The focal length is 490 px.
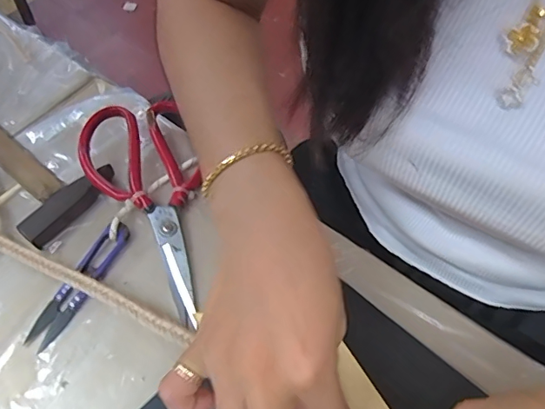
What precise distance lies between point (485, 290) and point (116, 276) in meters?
0.255

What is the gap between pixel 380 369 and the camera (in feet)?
0.988

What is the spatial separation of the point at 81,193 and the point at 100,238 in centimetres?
4.1

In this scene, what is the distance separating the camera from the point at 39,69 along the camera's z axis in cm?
46.6

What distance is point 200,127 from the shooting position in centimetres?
30.6

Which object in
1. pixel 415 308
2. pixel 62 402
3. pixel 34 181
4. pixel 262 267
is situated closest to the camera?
pixel 262 267

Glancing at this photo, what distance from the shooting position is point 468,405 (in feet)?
0.815

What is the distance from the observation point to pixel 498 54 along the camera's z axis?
0.195m

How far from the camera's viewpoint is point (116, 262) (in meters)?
0.358

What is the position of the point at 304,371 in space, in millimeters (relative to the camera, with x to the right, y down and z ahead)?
(14, 74, 218)

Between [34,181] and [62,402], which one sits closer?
[62,402]

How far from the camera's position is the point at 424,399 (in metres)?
0.290

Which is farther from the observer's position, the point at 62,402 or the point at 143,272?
the point at 143,272

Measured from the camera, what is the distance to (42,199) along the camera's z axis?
1.233 feet

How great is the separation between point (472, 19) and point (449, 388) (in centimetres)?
20.7

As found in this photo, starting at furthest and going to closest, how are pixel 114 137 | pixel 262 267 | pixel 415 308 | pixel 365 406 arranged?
pixel 114 137 > pixel 415 308 > pixel 365 406 > pixel 262 267

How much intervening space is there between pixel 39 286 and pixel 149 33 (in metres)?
1.571

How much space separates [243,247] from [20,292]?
0.643 feet

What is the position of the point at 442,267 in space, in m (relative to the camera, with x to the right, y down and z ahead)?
(0.114, 0.042, 0.332)

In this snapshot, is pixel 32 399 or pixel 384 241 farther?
pixel 384 241

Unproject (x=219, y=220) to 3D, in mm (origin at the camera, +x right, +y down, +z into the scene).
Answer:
(-29, 8, 265)

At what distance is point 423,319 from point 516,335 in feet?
0.214

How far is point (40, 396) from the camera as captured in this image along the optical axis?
1.014 feet
